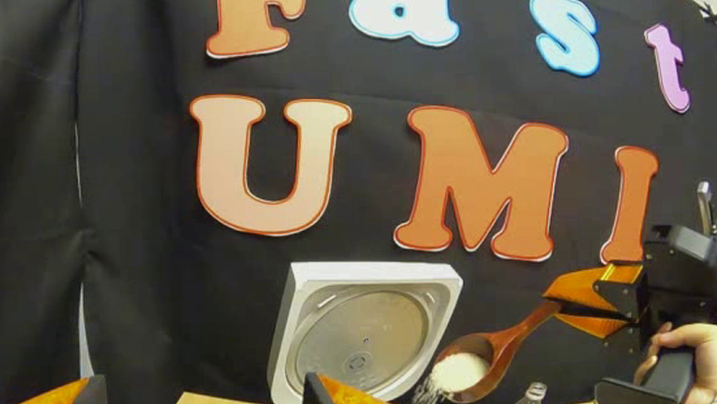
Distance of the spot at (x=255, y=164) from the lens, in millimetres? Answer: 795
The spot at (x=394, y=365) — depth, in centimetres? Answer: 52.5
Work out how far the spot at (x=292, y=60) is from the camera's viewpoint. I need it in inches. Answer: 31.0
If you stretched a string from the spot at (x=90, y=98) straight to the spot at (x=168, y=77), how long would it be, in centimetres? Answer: 19.2
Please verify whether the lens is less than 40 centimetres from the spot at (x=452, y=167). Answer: no
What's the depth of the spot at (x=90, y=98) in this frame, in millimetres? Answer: 761
